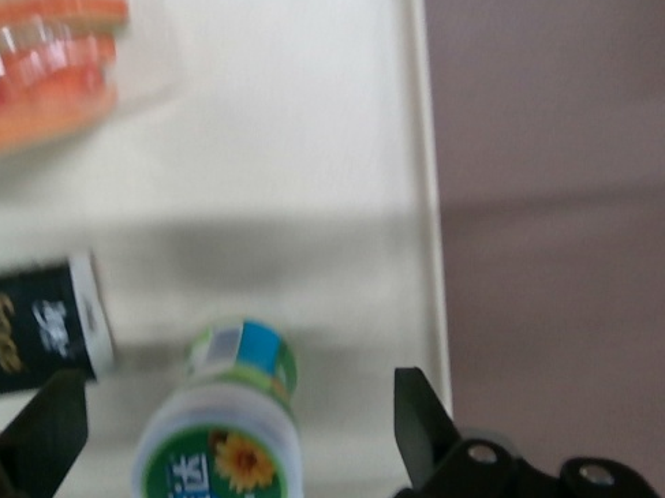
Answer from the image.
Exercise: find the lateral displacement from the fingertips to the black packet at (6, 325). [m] Left by 0.102 meters.
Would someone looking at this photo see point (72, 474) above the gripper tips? No.
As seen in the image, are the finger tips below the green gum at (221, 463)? No.
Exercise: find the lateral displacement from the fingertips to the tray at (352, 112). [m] Right by 0.042 meters.
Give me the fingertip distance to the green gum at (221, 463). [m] ~0.028 meters.
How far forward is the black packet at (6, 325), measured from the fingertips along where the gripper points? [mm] ~58 millimeters.
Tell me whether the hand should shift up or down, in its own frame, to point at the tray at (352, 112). Up.
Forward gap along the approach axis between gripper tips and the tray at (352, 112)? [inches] ~3.3 inches.
